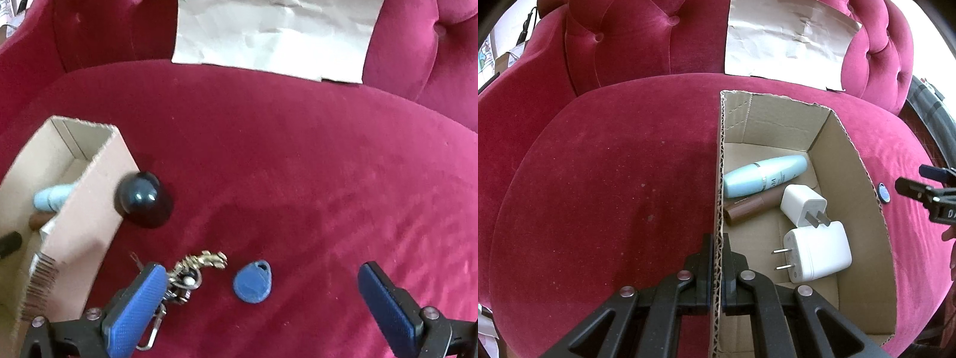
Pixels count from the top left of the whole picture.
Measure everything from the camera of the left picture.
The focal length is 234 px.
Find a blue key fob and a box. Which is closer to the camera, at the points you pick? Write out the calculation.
Blue key fob: pixel (253, 282), depth ≈ 16.0 cm
Box: pixel (89, 214), depth ≈ 13.4 cm
Depths: 13.4 < 16.0
Closer to the camera: box
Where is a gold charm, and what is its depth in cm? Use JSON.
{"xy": [192, 271], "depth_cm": 16.1}
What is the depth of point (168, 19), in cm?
29.0
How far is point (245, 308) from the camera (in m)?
0.155
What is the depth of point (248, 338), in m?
0.144
